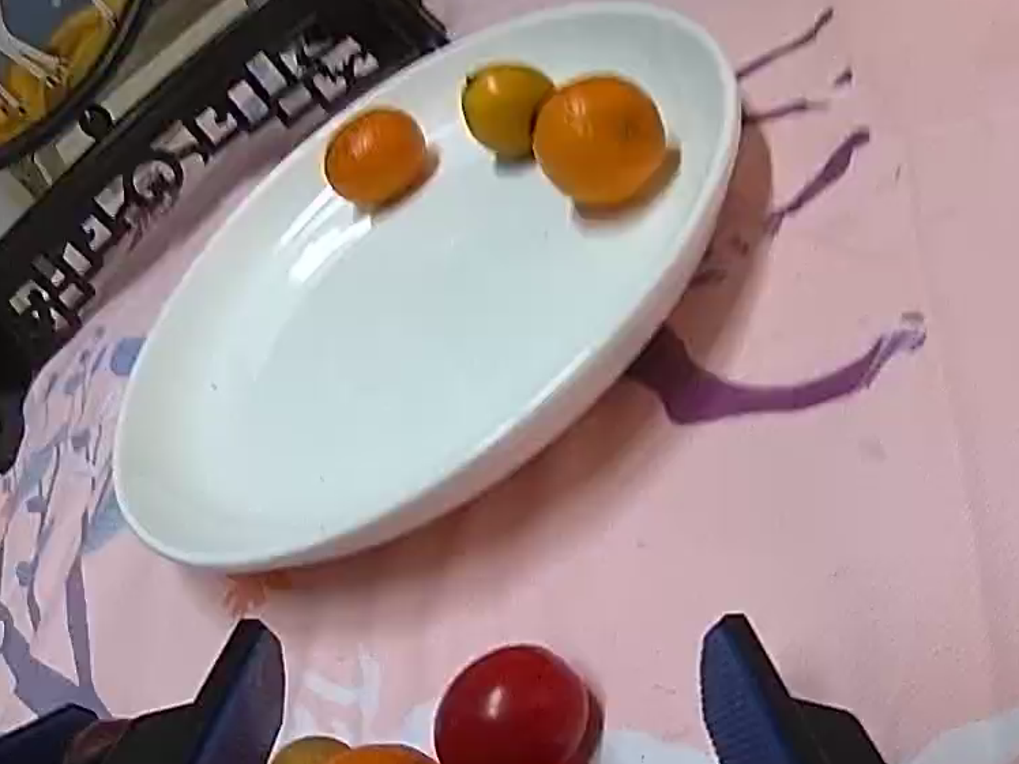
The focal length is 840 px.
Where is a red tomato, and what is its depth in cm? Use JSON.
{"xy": [512, 714], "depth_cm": 15.5}
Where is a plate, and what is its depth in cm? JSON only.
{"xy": [339, 376], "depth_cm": 29.5}
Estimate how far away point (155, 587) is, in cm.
28.8
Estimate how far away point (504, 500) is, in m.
0.22
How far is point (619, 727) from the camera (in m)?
0.16
